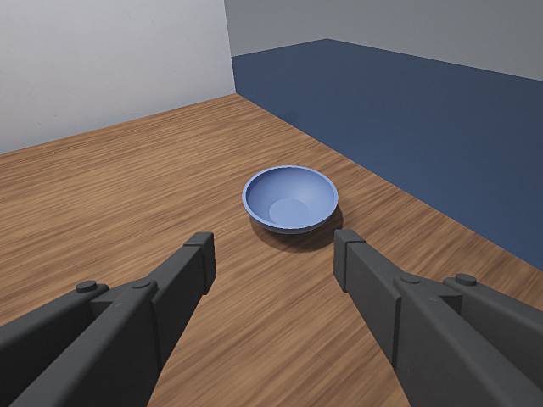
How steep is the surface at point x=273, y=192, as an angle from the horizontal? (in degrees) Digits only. 36
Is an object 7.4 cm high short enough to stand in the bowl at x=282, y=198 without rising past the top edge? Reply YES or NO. NO
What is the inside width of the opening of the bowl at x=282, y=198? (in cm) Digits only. 11.8
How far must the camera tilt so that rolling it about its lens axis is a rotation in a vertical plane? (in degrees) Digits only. 43
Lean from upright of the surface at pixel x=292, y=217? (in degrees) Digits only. 90
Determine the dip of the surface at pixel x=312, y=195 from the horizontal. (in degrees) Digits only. 39
